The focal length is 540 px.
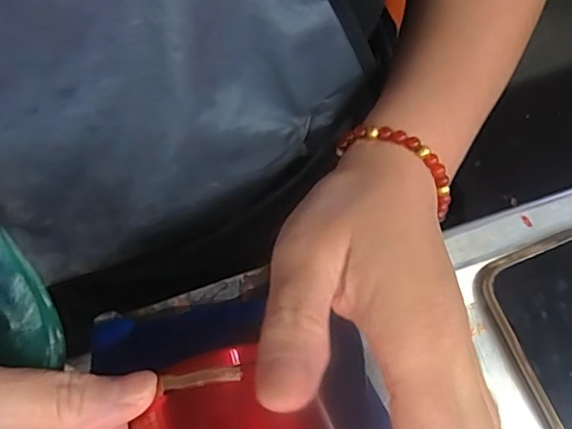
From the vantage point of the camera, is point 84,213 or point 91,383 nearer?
point 91,383

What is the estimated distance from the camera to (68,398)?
17.8 cm

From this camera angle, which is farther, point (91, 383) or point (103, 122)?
point (103, 122)

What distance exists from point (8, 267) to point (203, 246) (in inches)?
6.34

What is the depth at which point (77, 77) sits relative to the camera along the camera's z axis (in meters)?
0.215

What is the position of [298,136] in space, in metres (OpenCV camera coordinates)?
(0.006, -0.038, 0.264)

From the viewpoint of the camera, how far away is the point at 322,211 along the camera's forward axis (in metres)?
0.198

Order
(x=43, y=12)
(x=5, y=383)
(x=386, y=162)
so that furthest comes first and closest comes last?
(x=386, y=162) → (x=43, y=12) → (x=5, y=383)

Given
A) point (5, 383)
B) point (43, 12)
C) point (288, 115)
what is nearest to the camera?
point (5, 383)

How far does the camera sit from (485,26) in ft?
0.884

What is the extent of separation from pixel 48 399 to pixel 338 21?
0.601 ft

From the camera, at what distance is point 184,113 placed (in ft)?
0.751

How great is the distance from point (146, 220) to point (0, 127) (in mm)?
76

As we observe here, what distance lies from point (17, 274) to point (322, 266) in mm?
111

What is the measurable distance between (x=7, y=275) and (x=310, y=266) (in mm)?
111

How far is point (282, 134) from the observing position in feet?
0.844

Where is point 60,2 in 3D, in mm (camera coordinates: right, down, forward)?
(-81, -76, 193)

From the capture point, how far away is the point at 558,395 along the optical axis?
0.262 metres

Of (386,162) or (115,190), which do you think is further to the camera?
(115,190)

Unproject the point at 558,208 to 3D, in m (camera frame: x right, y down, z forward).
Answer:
(0.154, -0.003, 0.303)

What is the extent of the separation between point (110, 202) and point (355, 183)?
12.6 cm

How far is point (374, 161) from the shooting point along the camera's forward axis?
218 millimetres

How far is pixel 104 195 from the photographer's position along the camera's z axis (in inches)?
10.30
